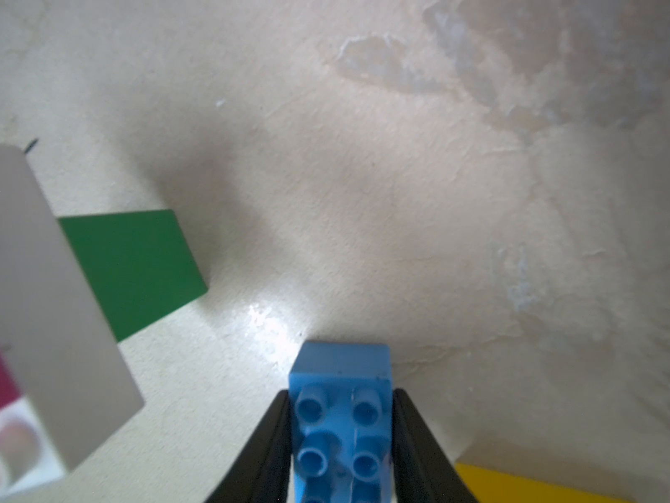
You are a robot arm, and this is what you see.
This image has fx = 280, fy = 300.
(1) How far off is the spot at (356,455) from whoever took this picture? Use cm. A rough figure will do.
Solution: 8cm
(2) Kindly provide the distance between the green brick at (136,265) and the light blue brick at (341,418). Use cm. A rough figure will do.
Solution: 8cm
(3) i need the depth for the light blue brick at (341,418)
Use cm. A rough figure will do.
Solution: 9cm
(4) The green brick at (136,265) is less than 20cm from camera, true?
Solution: yes
